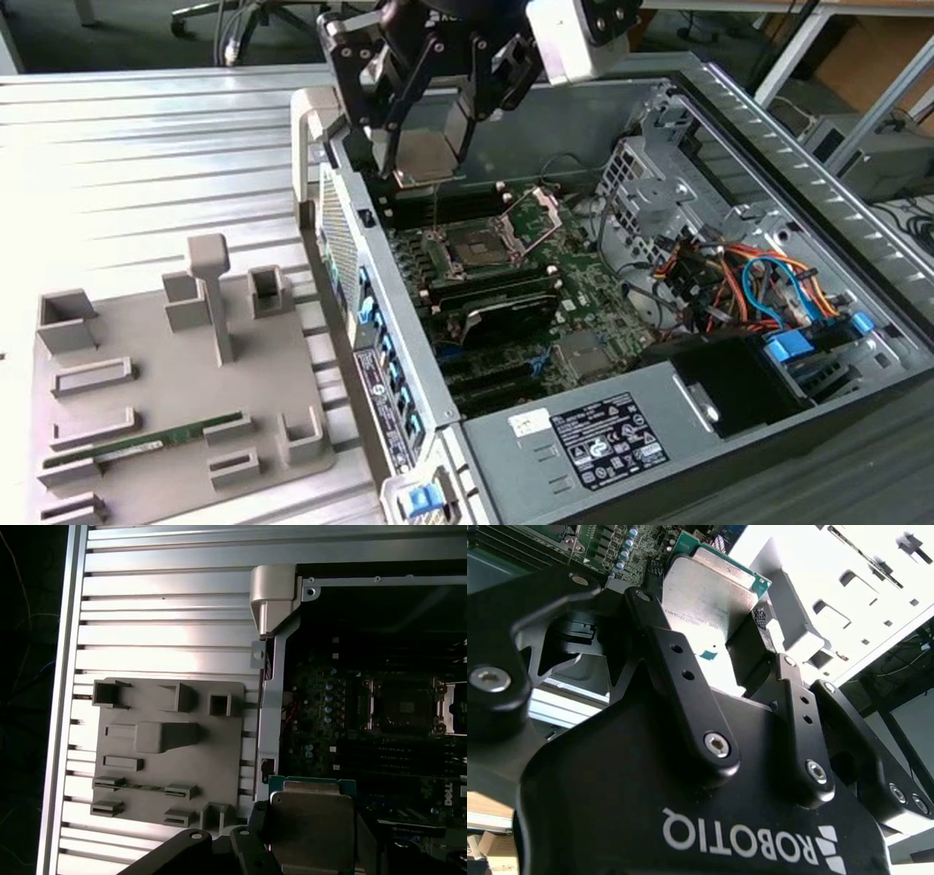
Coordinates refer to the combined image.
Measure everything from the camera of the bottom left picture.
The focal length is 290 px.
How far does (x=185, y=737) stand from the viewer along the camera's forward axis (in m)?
0.349

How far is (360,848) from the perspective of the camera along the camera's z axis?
134 millimetres

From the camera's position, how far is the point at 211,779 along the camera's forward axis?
39.3 centimetres

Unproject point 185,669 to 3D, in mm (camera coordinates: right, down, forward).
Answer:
(-67, -52, 417)

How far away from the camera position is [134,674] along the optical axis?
433 mm

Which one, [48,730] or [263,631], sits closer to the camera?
[263,631]

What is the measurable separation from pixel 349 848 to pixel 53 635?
56.76 inches

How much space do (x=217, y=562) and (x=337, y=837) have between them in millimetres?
392

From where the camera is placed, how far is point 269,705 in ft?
0.756

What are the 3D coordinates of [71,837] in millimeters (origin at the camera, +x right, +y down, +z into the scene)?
(-242, 199, 432)

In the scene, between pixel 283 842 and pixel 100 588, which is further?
pixel 100 588

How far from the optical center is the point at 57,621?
1.249 m

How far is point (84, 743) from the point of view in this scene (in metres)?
0.441

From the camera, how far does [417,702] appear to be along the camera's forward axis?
34.0 cm

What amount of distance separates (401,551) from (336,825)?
385 millimetres

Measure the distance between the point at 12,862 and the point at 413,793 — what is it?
1.557 meters

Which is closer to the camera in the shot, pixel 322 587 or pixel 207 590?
pixel 322 587

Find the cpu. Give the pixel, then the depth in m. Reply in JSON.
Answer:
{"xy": [310, 824], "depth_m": 0.152}
